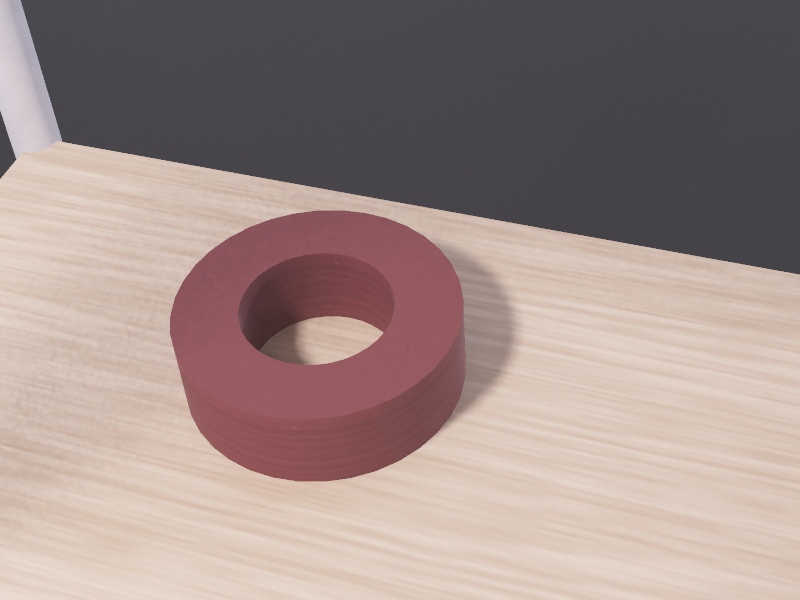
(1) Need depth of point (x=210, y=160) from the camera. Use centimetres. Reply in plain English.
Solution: Maybe 85.0 cm.
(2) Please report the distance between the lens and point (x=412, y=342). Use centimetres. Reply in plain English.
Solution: About 26.8 cm from the camera.
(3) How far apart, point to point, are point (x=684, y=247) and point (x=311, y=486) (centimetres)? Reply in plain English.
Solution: Close to 53.5 cm.
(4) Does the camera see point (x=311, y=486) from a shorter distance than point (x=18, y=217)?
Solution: Yep
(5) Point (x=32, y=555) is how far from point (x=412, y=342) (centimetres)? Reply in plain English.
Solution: Around 8.4 cm.
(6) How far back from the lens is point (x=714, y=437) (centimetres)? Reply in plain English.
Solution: It's 27.1 cm away.
